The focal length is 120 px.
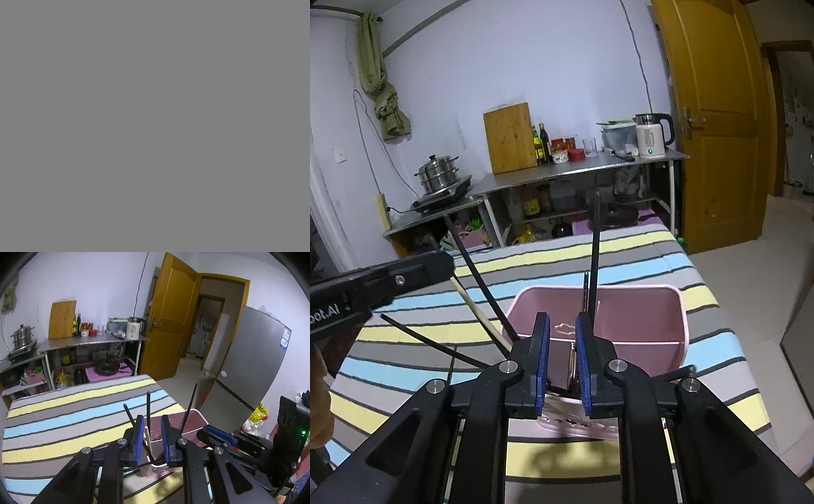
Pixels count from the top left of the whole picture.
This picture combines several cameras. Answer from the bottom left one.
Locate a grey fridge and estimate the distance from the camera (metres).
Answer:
(252, 360), 0.691 metres

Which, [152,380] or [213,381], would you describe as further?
[213,381]

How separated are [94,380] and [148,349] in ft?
2.505

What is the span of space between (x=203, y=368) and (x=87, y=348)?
2707 millimetres

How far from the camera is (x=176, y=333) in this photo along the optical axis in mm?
1621

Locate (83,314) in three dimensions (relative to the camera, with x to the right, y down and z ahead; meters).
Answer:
(-0.820, -0.851, 1.013)

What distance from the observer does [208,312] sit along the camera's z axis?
2745 millimetres

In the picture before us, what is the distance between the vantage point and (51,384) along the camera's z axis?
85.6 cm

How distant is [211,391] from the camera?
3.571ft

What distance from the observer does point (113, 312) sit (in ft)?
4.041

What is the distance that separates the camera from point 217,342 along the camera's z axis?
2.422 metres

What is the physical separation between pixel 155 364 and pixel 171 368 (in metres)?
0.409

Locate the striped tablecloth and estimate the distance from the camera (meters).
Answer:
[58, 416], 0.301 meters

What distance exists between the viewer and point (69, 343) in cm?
83.5

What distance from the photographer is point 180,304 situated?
1323 mm

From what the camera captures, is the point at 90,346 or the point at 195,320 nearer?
the point at 90,346

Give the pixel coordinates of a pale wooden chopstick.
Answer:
[148,438]

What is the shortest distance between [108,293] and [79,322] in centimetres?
49.1

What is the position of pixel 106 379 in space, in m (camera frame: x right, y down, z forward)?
(-0.503, -0.088, 1.196)

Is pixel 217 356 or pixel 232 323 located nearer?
pixel 232 323

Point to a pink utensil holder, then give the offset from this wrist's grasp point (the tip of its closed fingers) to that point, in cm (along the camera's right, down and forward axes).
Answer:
(189, 422), offset (9.4, 5.5, 15.7)

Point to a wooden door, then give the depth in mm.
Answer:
[168,319], 1384 mm
